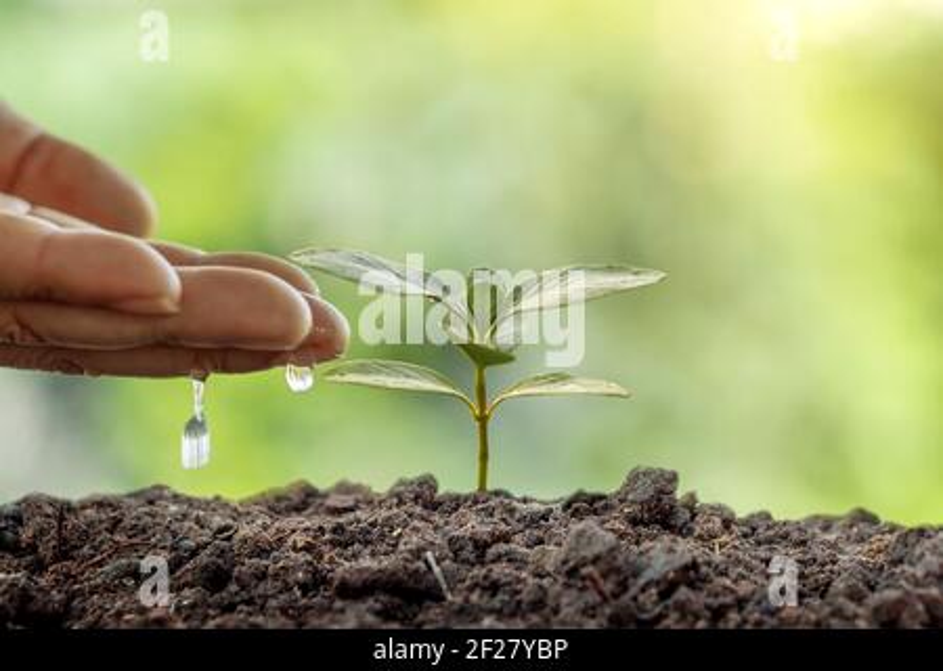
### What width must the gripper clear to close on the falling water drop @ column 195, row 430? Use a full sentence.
To grasp the falling water drop @ column 195, row 430, the gripper must open about 0.4 centimeters.

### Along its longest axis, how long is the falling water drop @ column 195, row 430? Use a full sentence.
Lengthwise, the falling water drop @ column 195, row 430 comes in at around 1.8 centimeters.

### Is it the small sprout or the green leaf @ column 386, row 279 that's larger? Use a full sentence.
Of the small sprout and the green leaf @ column 386, row 279, the bigger one in real life is the small sprout.

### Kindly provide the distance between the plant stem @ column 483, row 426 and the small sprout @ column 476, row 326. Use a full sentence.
From the plant stem @ column 483, row 426 to the small sprout @ column 476, row 326 it is 2.0 centimeters.

